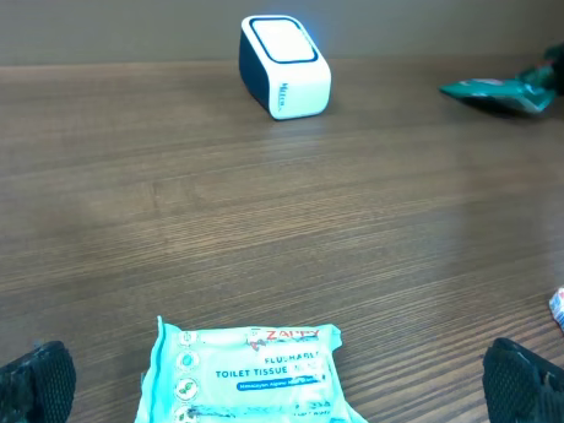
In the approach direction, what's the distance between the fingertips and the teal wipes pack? About 8.7 cm, forward only.
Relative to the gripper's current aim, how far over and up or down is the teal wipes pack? Go 2.0 cm left and 10.4 cm down.
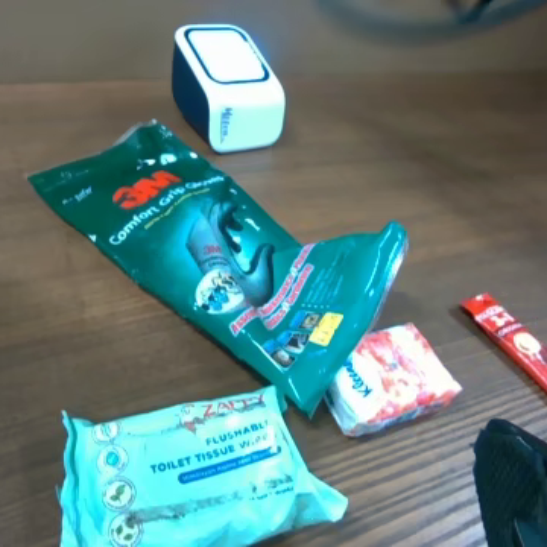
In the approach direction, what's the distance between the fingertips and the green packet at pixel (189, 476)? About 8.9 cm, forward only.
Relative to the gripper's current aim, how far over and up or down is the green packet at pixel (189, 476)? Go 1.5 cm left and 10.8 cm down.
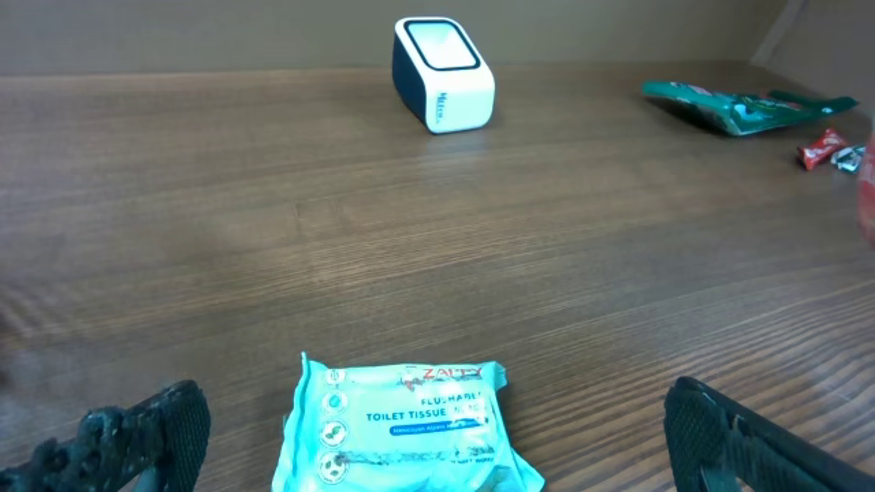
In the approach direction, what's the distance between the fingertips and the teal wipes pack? About 8.7 cm, forward only.
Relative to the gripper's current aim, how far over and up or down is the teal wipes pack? Go 2.0 cm left and 10.4 cm down.
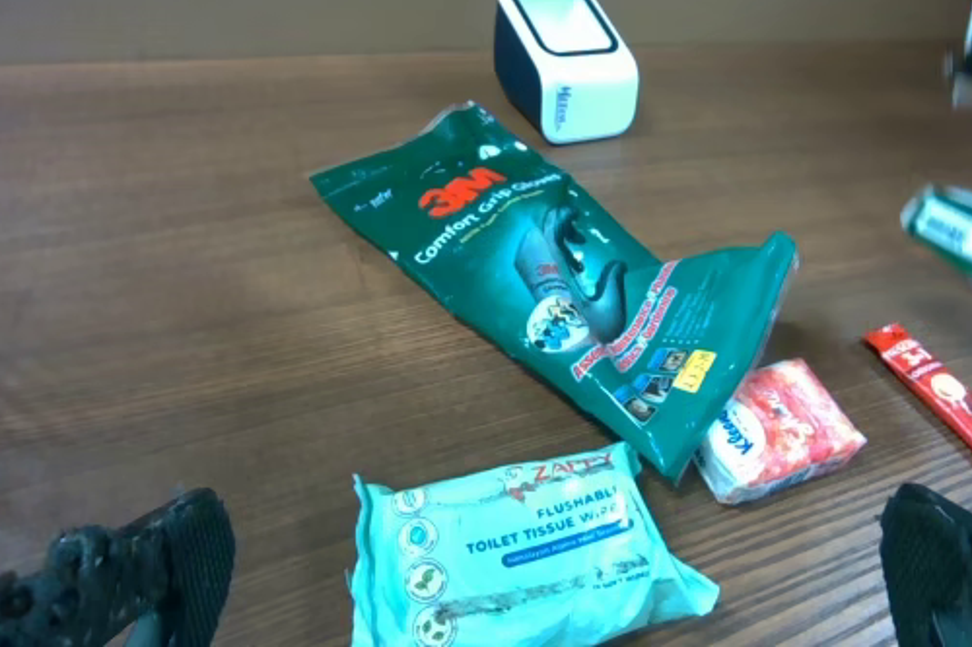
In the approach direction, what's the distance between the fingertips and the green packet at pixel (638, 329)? About 21.3 cm, forward only.
